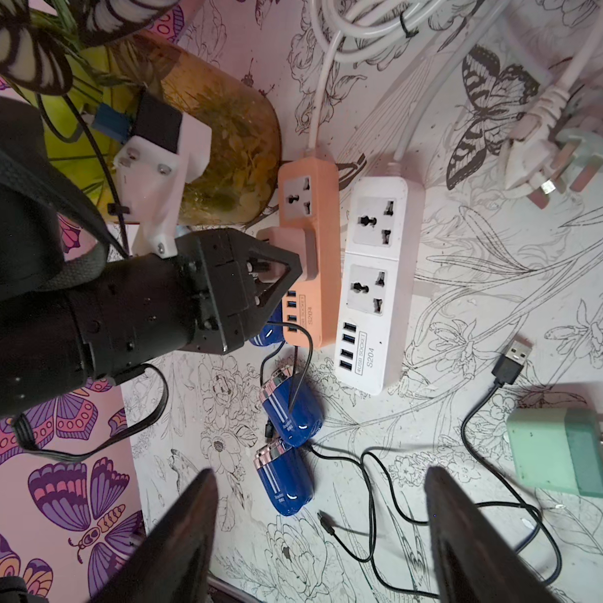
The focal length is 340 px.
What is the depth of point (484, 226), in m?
0.239
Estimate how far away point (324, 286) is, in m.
0.301
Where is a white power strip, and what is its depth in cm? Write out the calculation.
Position in the image: (387, 206)
Opposite edges: (342, 280), (412, 288)
Apparent span = √((412 - 342)² + (288 - 280)²) = 70 px
True span ≈ 5.6 cm
Depth = focal length · true span / apparent span = 340 · 5.6 / 70 = 27.2 cm
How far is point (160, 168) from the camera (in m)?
0.204
